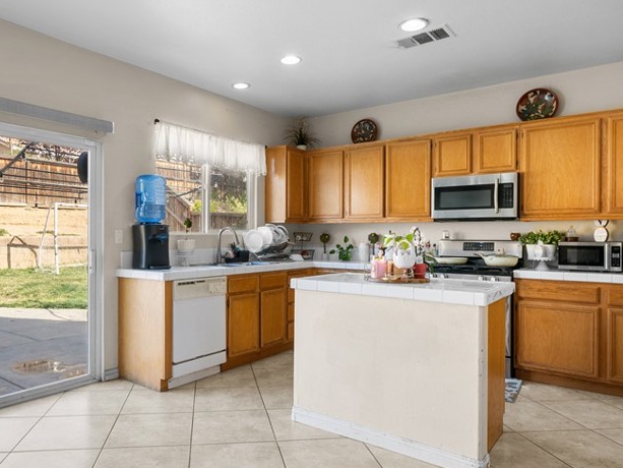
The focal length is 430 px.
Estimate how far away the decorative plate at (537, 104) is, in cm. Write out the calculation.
Opposite edges: (516, 104), (560, 104)
Physical span ≈ 41.6 cm
Apparent span = 560 - 516 = 44 px
Depth = focal length · physical span / apparent span = 430 · 41.6 / 44 = 406.5 cm
